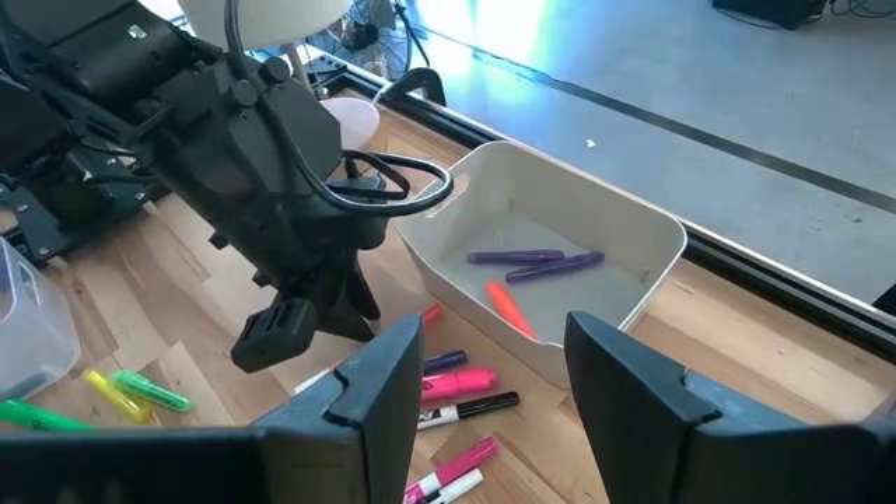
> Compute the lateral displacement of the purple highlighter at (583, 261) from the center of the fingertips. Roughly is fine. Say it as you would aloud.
One hundred one millimetres to the right.
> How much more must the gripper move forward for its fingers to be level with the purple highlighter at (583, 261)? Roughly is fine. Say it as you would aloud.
Two hundred eighty-two millimetres.
